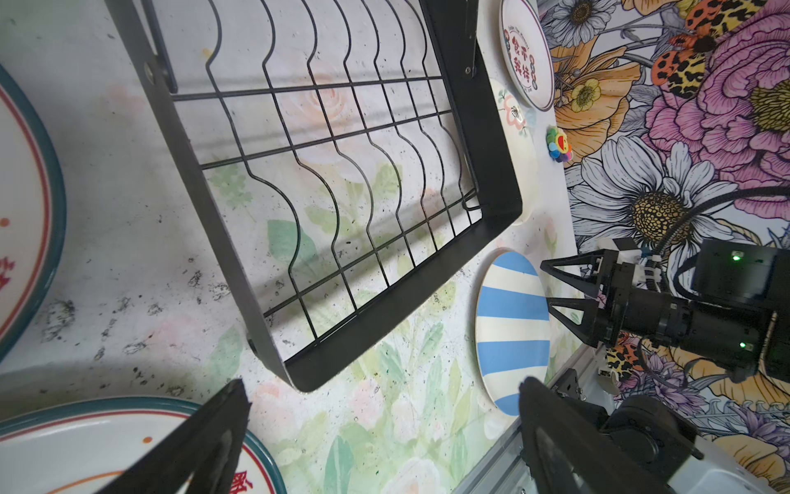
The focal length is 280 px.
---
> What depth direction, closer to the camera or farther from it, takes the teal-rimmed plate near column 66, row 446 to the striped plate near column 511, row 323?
farther
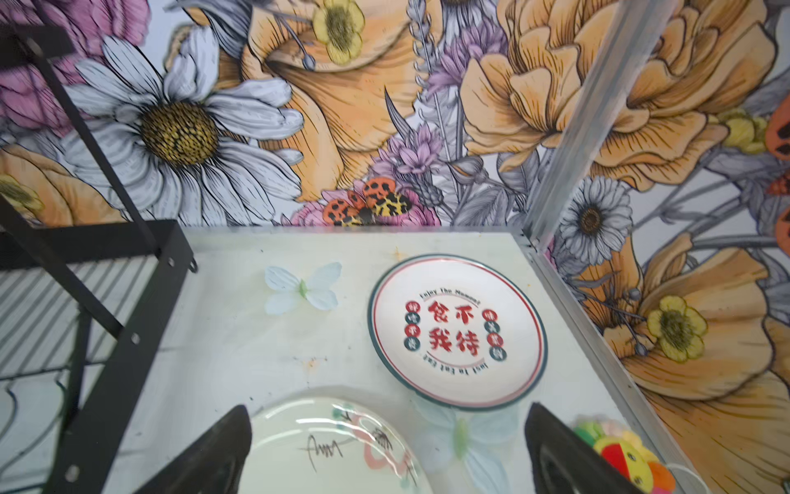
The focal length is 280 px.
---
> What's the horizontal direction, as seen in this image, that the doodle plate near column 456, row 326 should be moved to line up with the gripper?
left
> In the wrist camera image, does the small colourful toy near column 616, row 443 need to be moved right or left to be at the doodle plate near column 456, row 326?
left
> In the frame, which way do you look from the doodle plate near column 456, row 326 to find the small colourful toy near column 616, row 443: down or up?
down
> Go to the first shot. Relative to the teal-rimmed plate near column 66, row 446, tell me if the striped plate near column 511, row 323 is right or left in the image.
right
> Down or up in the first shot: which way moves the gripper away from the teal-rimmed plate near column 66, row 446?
up
